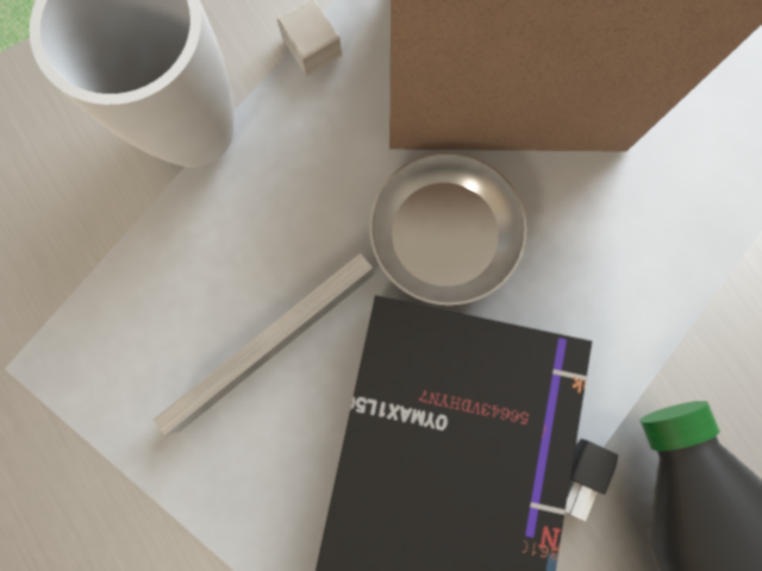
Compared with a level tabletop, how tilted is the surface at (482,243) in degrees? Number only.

0

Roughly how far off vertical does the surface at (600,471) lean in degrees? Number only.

90

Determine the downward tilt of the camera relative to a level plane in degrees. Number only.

81

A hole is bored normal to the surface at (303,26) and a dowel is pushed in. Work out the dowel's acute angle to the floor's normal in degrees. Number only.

0

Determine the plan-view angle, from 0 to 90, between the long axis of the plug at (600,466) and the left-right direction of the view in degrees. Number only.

65

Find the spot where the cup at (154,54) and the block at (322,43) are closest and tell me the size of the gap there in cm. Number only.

4

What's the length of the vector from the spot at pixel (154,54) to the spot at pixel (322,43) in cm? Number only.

8

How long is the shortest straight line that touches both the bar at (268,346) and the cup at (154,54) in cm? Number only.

9

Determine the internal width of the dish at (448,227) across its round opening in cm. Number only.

8

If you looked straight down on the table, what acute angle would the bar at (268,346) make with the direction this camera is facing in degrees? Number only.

52

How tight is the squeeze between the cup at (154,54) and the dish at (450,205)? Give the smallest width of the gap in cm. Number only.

8

